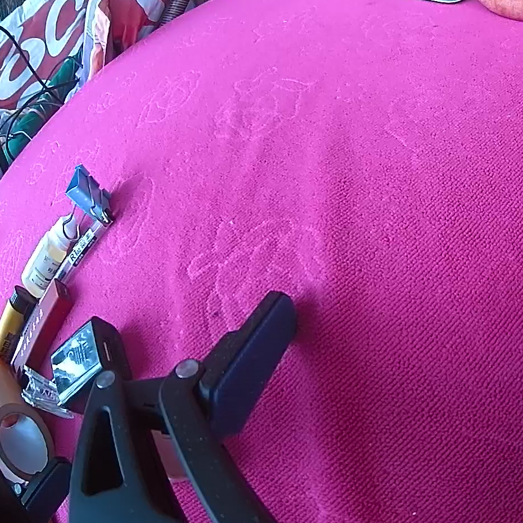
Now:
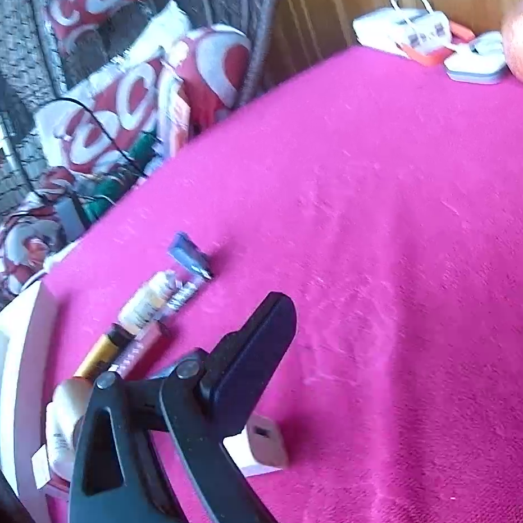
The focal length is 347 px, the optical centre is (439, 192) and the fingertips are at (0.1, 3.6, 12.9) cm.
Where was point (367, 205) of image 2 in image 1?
[294, 129]
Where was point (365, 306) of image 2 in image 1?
[285, 259]
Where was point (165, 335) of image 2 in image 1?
[64, 297]
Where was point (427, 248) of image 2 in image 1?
[367, 185]
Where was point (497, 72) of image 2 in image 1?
out of view
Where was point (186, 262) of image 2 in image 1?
[84, 204]
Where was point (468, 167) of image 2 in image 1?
[420, 90]
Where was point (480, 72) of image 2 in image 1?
out of view
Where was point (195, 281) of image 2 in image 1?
[94, 227]
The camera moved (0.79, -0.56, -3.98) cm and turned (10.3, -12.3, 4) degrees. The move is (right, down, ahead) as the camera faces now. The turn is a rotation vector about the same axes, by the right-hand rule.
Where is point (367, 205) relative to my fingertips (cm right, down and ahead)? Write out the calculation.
Same point in image 1: (294, 129)
Lens distortion: too large to triangulate
Estimated depth ≈ 22.3 cm
Right of the camera = (x - centre x) × depth / focal length = (367 - 439) × 22.3 / 347 = -4.6 cm
Down from the camera = (y - centre y) × depth / focal length = (205 - 192) × 22.3 / 347 = 0.8 cm
Offset = (right, down, depth) - fingertips = (-4.6, 0.8, 22.3) - (0.1, 3.6, 12.9) = (-4.7, -2.8, 9.4) cm
Would closing now pinch that exact spot? no
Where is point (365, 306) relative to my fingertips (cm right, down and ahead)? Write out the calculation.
Same point in image 1: (285, 259)
Lens distortion: too large to triangulate
Estimated depth ≈ 16.8 cm
Right of the camera ≈ -3.8 cm
Down from the camera ≈ 5.8 cm
Offset = (right, down, depth) - fingertips = (-3.8, 5.8, 16.8) - (0.1, 3.6, 12.9) = (-3.9, 2.2, 3.9) cm
Would closing now pinch that exact spot? no
